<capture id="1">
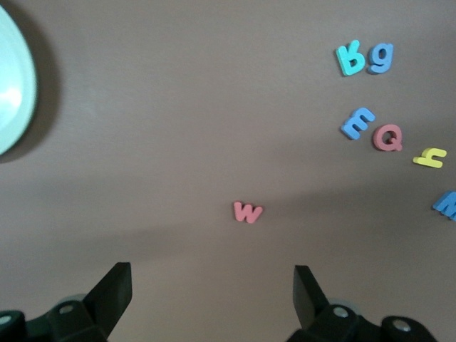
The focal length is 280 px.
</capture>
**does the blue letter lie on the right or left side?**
right

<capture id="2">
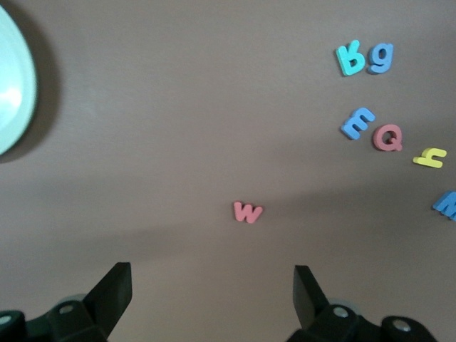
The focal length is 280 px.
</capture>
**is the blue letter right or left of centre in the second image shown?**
right

